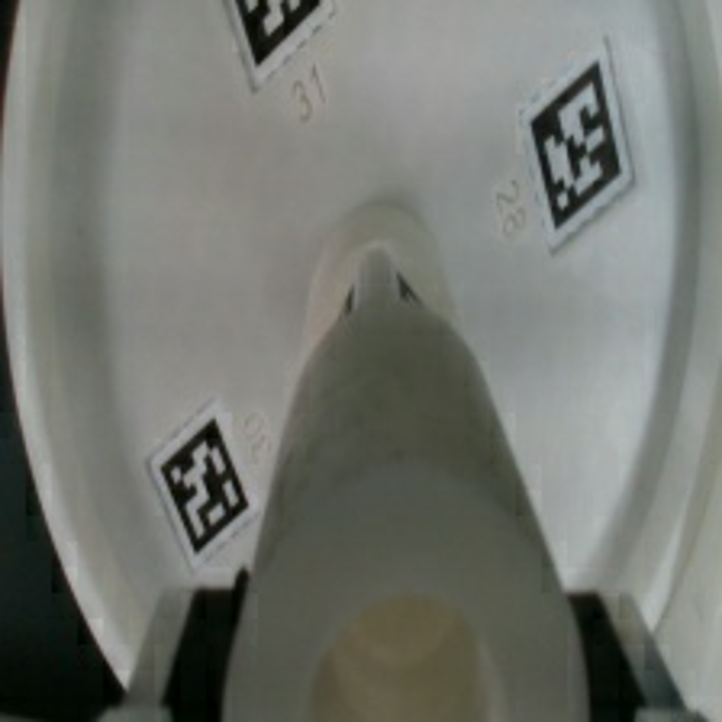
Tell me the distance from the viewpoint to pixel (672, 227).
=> Roughly 150 millimetres.
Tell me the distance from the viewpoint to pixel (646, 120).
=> Roughly 144 millimetres.
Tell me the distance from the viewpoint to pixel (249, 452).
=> Roughly 161 millimetres.
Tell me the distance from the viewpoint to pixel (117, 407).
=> Roughly 156 millimetres.
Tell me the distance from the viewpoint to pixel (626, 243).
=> Roughly 151 millimetres.
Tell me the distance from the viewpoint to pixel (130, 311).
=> Roughly 151 millimetres.
